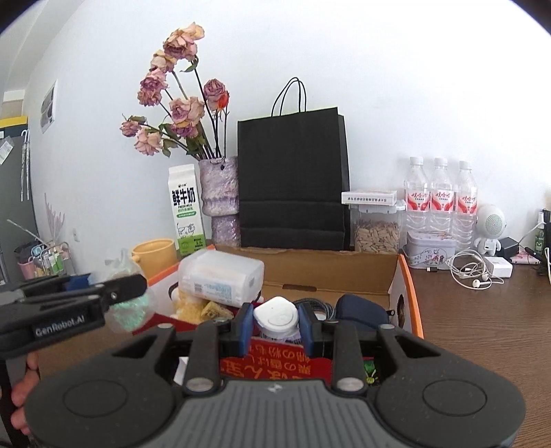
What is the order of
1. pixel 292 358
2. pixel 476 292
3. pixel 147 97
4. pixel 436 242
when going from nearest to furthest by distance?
1. pixel 292 358
2. pixel 476 292
3. pixel 436 242
4. pixel 147 97

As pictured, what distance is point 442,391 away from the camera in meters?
0.046

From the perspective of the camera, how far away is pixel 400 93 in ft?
1.557

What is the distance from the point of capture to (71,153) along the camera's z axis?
1089 mm

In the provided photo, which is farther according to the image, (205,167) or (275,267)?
(205,167)

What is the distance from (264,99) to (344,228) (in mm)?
408

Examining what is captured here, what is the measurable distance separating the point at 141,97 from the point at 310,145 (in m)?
0.470

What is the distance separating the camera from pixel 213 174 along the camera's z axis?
60.1cm

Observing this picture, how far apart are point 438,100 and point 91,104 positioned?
1.484m

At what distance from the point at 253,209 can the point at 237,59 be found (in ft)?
1.521

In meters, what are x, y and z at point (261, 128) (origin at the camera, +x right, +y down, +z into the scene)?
(-0.034, -0.277, 0.544)

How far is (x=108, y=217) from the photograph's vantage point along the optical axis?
1.052 m

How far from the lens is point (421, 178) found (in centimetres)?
49.7

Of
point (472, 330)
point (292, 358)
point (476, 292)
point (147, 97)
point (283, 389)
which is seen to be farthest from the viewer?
point (147, 97)

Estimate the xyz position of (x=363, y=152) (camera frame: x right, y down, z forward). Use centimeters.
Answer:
(21.1, -23.3, 56.1)

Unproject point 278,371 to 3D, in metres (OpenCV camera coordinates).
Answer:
(0.002, 0.106, 0.204)

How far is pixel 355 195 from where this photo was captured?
1.448 ft

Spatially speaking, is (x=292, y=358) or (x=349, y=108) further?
(x=349, y=108)

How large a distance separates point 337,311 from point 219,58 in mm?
770

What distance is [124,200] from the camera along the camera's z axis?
3.156 ft

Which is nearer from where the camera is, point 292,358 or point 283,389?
point 283,389

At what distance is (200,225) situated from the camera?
2.092 ft

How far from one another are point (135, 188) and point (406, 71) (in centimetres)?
101.3
